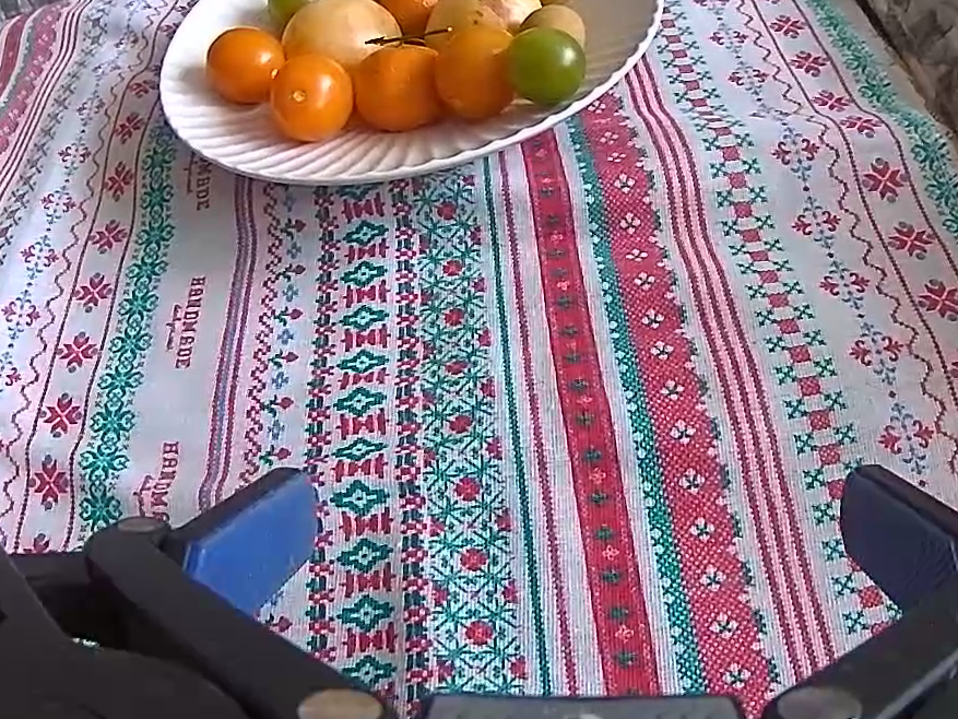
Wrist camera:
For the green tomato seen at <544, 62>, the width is 2.6cm.
